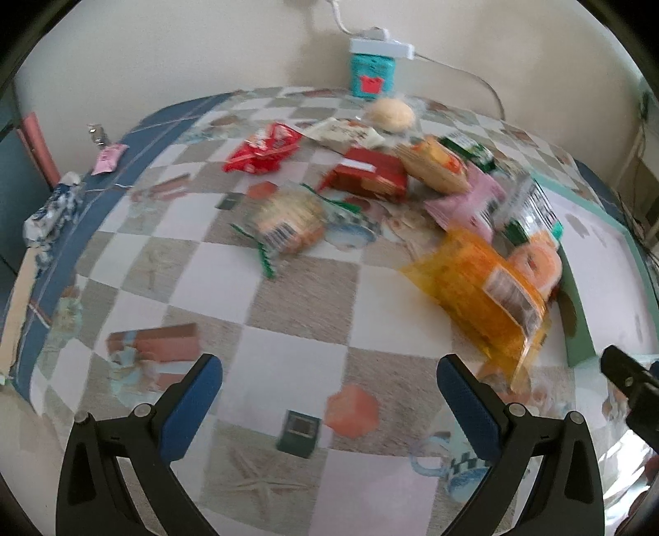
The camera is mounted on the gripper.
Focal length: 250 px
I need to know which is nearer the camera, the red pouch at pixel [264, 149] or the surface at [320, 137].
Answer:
the red pouch at pixel [264, 149]
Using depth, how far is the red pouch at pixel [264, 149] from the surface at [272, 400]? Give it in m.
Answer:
0.207m
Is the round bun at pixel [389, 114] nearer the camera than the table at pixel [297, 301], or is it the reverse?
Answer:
the table
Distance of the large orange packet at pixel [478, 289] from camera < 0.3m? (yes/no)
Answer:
yes
